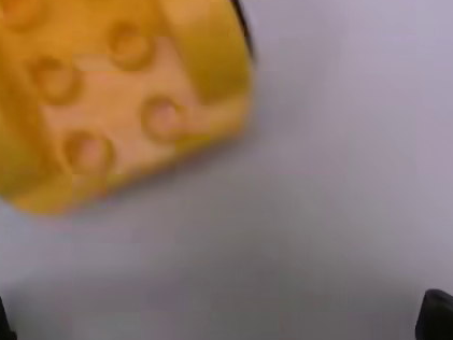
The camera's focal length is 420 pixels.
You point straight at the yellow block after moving one inch to the left and two inches up.
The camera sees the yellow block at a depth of three inches.
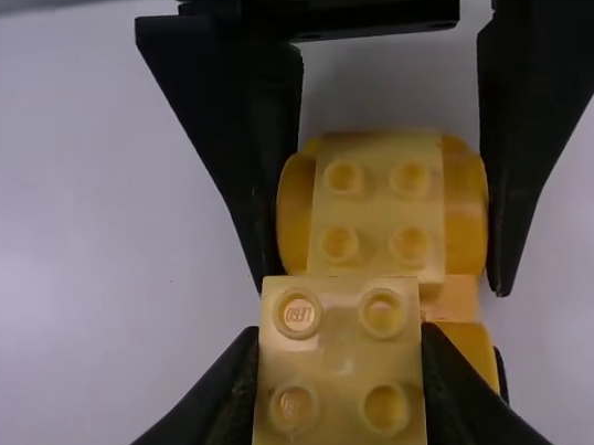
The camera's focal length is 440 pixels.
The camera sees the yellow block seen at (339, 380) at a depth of three inches.
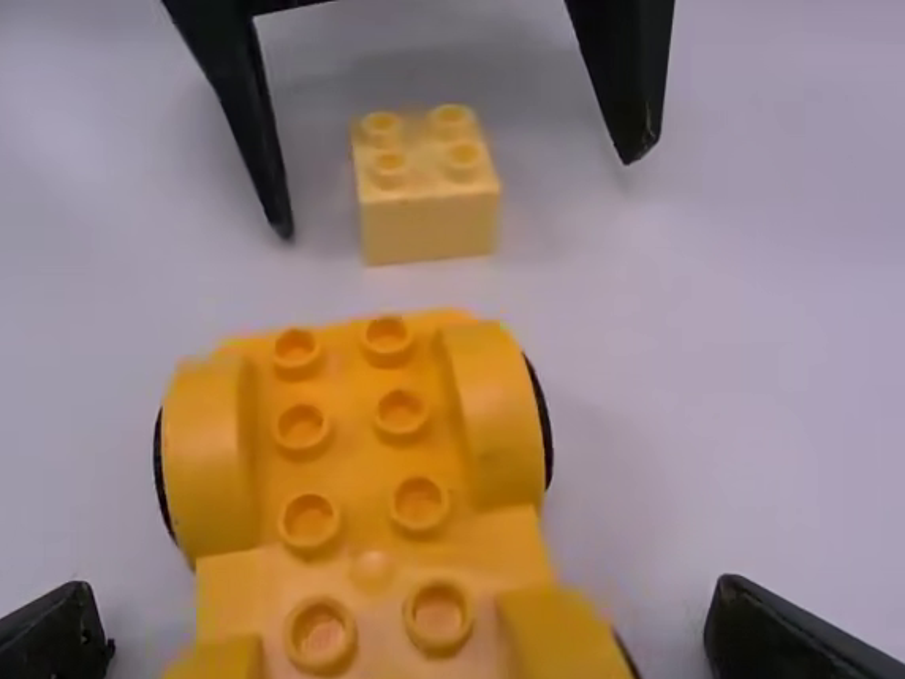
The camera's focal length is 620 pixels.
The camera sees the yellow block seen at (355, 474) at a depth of four inches.
